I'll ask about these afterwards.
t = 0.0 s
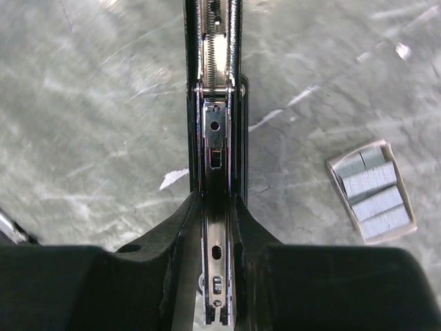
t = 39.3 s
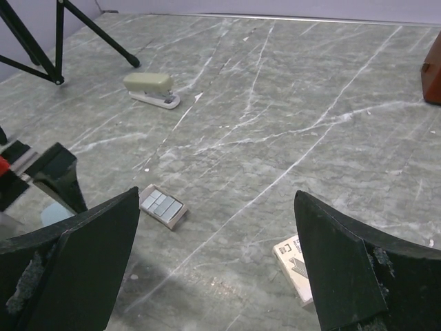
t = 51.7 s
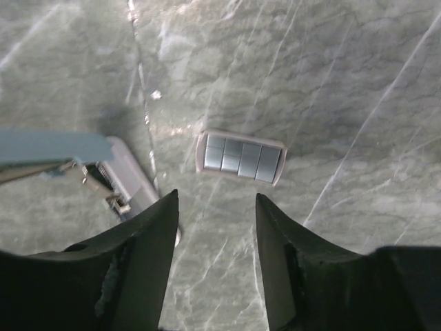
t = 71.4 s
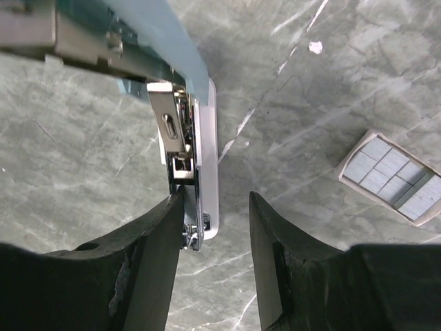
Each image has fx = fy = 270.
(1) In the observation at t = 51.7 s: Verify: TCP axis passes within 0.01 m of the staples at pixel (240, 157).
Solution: no
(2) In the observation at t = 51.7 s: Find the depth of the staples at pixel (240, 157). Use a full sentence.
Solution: The staples at pixel (240, 157) is at a depth of 0.192 m.
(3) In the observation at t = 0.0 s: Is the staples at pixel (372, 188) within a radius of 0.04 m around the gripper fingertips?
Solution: no
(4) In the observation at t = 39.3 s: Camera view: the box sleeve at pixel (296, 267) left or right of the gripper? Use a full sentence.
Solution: Relative to the gripper, the box sleeve at pixel (296, 267) is on the right.
